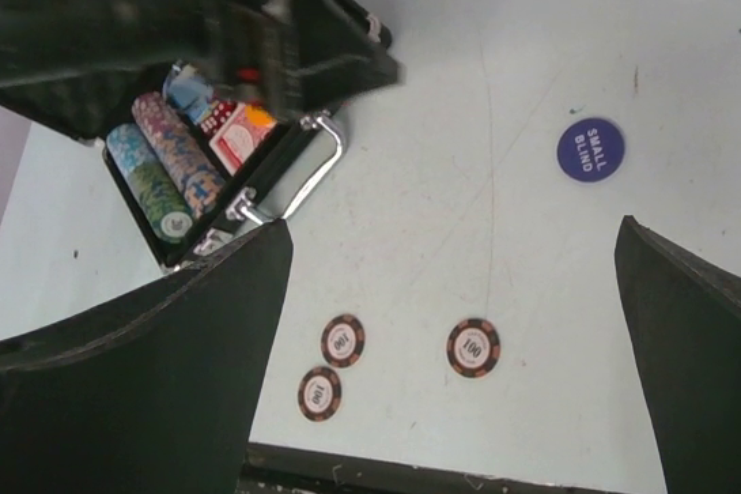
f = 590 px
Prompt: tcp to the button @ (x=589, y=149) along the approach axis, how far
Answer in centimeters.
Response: 19.4 cm

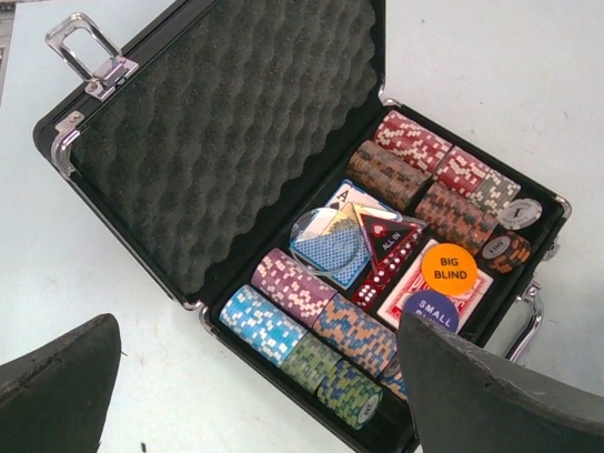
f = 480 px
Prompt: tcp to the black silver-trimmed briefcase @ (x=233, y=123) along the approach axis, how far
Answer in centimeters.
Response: 21.9 cm

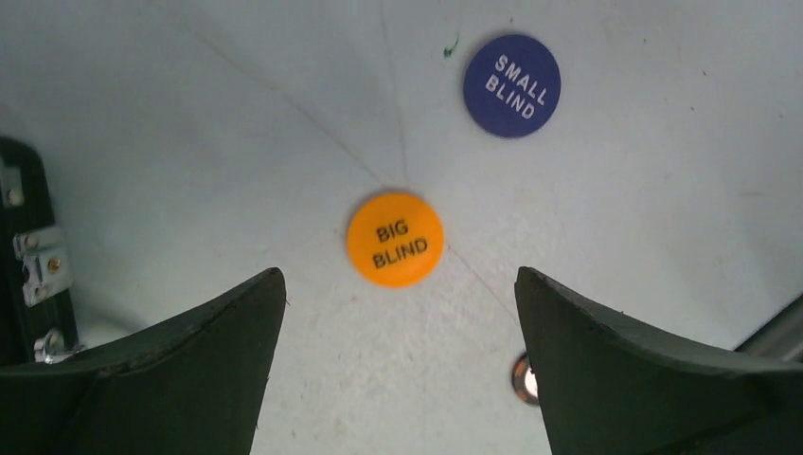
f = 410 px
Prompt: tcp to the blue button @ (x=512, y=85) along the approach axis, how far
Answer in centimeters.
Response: 9.5 cm

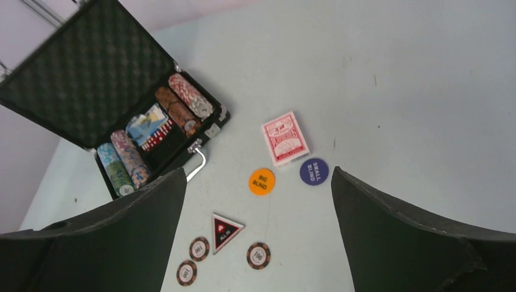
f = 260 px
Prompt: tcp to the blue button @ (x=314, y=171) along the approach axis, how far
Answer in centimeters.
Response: 16.1 cm

